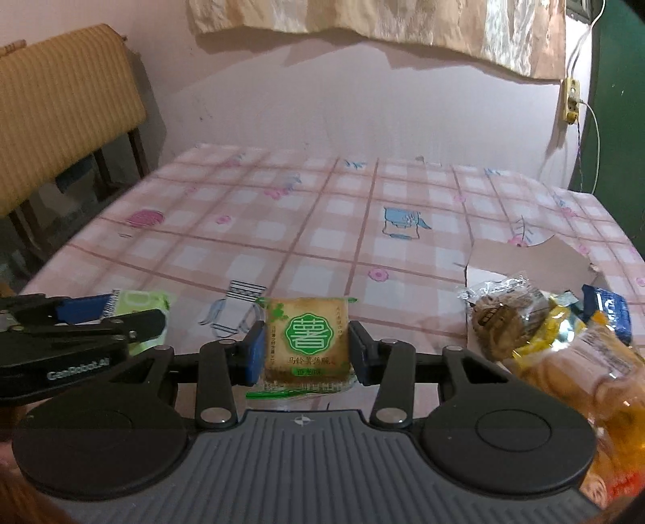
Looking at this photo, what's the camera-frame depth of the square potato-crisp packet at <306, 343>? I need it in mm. About 118 millimetres.
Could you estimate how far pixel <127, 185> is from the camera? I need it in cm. Pixel <127, 185> sits about 115.4 centimetres away.
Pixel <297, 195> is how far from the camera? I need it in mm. It's about 375 millimetres away.
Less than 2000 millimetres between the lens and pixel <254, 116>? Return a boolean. True
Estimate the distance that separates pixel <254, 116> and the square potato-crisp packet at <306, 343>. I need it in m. Just about 0.986 metres.
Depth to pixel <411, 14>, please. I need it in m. Depth: 0.610 metres.
